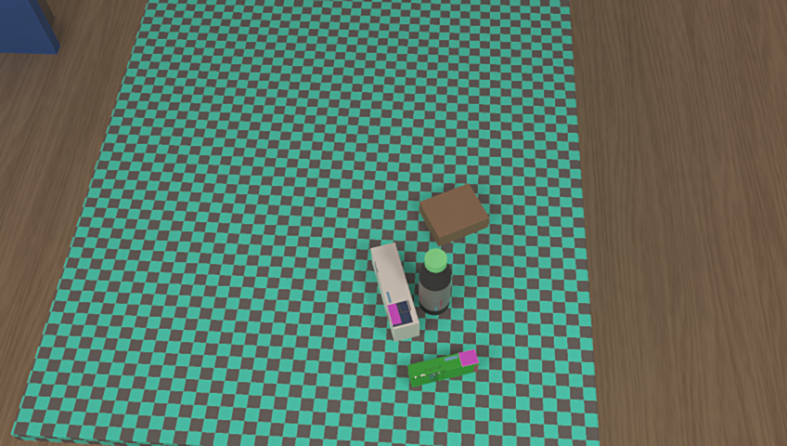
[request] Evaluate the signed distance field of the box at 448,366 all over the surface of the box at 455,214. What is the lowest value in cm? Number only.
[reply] 18.8
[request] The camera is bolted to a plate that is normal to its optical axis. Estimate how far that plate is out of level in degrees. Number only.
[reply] 32
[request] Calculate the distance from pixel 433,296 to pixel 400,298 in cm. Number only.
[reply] 5.0
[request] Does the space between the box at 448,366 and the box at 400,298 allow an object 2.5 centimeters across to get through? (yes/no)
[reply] yes
